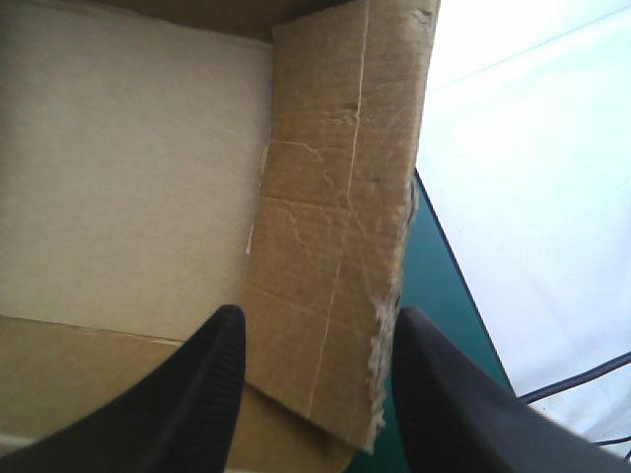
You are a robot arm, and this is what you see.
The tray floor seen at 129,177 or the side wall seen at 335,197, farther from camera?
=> the tray floor
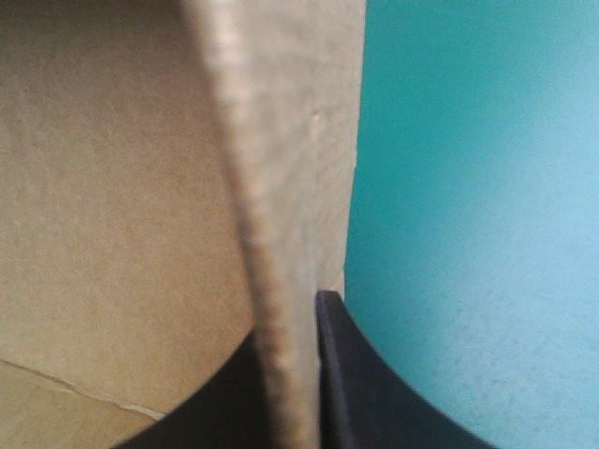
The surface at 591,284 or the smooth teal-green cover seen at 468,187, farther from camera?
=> the smooth teal-green cover seen at 468,187
